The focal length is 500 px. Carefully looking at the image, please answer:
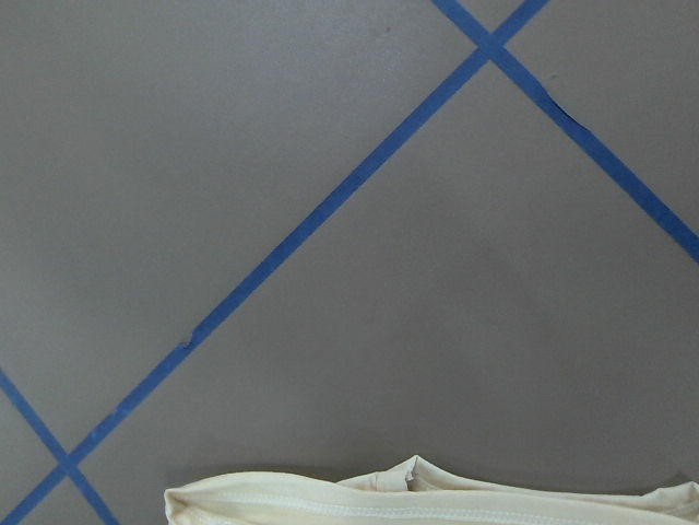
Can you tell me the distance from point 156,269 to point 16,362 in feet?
0.42

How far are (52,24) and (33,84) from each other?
44mm

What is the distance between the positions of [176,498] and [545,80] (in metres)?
0.34

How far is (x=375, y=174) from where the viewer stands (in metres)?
0.31

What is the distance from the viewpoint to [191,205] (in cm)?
32.9

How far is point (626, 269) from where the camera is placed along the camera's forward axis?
0.28 meters

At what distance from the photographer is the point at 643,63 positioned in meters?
0.28

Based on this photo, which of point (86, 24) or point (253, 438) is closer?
point (253, 438)

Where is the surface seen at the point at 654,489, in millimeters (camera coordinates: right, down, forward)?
(166, 125, 275)

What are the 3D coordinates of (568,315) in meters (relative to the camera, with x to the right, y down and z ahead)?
(0.123, 0.031, 0.285)

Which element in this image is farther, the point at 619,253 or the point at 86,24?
the point at 86,24

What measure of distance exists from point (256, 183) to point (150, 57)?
11.5 centimetres

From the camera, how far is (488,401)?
0.29 m

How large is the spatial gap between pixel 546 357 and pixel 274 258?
172 mm

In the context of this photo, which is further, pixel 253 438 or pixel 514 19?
pixel 253 438

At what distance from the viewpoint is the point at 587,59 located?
0.28 metres

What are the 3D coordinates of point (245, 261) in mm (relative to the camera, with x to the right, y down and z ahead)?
(-68, 1, 323)

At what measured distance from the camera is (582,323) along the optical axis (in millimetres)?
283

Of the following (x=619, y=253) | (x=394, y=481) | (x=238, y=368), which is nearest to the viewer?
(x=619, y=253)

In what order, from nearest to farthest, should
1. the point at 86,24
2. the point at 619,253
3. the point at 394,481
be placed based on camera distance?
the point at 619,253
the point at 394,481
the point at 86,24

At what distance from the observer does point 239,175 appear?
323 millimetres

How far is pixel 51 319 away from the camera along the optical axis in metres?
0.35

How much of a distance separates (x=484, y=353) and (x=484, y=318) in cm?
2.0
